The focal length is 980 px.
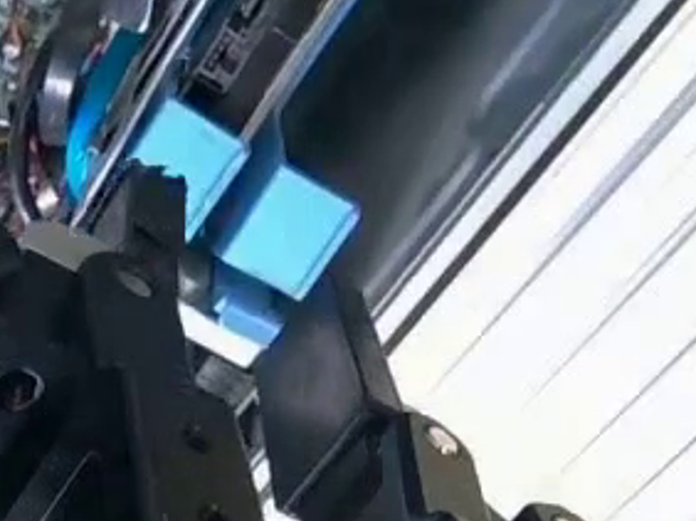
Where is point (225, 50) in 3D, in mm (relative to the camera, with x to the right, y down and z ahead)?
(-26, -43, 204)

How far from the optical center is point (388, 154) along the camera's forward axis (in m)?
0.27

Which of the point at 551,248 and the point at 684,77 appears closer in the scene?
the point at 684,77

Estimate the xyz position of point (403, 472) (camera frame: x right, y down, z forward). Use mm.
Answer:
(6, 24, 113)

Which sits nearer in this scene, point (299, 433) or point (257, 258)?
point (299, 433)

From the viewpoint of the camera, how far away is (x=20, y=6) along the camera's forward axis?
1.040 feet

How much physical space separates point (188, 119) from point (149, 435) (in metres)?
0.13

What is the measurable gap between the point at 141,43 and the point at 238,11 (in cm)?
4.7

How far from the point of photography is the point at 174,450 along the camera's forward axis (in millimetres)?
84

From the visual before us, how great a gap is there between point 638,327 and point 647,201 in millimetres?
58

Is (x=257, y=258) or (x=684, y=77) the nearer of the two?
(x=257, y=258)

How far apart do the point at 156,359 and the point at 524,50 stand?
16.5cm

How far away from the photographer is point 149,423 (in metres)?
0.09

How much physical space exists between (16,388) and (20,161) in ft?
0.59

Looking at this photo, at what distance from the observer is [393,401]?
0.13 metres

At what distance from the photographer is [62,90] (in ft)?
0.77

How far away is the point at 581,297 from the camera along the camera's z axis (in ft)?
1.39

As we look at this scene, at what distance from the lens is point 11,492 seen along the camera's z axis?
9.9 centimetres

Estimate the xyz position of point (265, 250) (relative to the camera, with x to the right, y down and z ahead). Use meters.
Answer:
(-0.019, -0.002, 0.220)

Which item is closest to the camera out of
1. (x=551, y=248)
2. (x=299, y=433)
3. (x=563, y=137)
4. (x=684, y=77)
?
(x=299, y=433)

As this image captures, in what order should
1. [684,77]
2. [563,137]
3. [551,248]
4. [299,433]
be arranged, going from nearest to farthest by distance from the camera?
[299,433] → [563,137] → [684,77] → [551,248]

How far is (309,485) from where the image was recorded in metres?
0.13

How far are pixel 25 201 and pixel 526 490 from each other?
293mm
